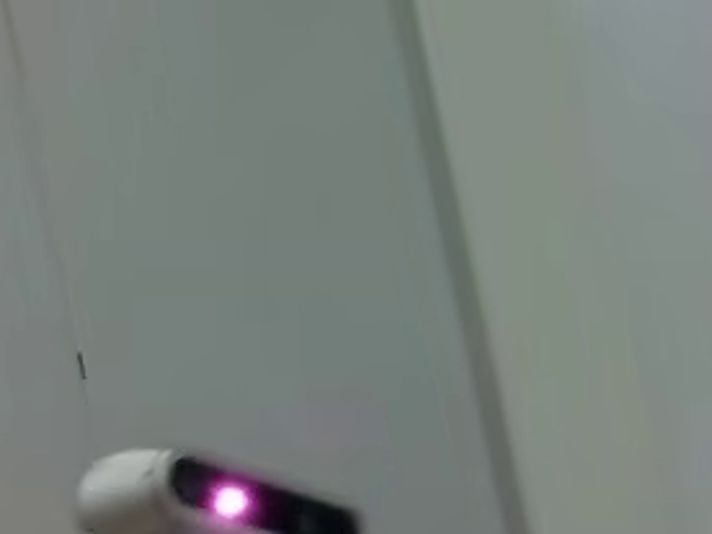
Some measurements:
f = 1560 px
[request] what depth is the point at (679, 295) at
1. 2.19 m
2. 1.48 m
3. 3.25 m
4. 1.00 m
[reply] 4
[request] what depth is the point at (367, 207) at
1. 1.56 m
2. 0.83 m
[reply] 1
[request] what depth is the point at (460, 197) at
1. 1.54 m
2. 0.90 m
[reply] 1
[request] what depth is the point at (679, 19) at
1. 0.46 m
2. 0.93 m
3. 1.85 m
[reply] 2
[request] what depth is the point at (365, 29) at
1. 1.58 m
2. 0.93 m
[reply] 1
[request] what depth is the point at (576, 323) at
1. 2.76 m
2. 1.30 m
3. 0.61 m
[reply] 2
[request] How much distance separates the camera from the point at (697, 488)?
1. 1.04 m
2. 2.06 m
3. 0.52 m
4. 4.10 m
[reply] 1
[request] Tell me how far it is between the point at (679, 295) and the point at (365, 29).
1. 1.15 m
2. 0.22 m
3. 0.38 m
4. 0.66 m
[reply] 4
